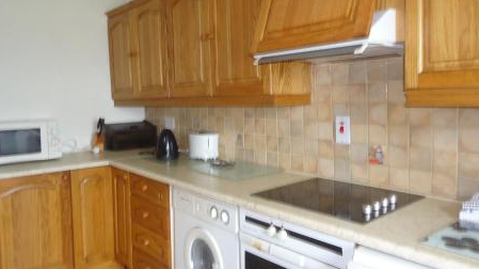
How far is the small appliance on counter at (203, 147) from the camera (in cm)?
248.8
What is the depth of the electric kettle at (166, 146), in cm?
262.3
